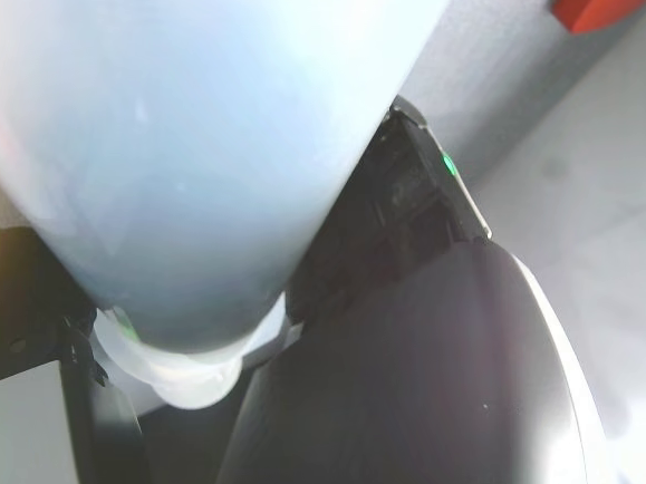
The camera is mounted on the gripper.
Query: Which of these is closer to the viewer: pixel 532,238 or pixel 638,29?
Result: Closer: pixel 638,29
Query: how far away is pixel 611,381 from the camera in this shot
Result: The depth is 31.1cm.
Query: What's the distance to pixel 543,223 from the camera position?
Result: Close to 33.5cm.
